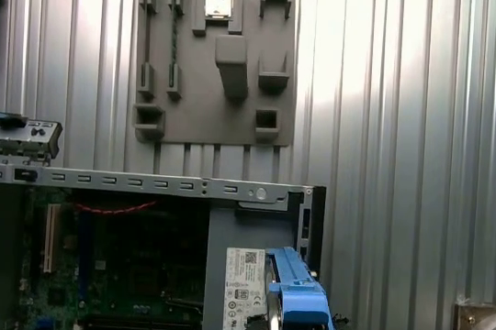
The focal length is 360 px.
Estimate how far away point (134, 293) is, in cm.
46.4
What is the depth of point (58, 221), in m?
0.452
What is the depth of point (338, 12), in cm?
49.2
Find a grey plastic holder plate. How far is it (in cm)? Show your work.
Pixel: (200, 117)
Endpoints: (137, 59), (294, 64)
Apparent size = sqrt((294 - 137)^2 + (64 - 59)^2) = 157 px
True size ≈ 20.4 cm
Depth = focal length * true size / apparent size = 360 * 20.4 / 157 = 46.8 cm
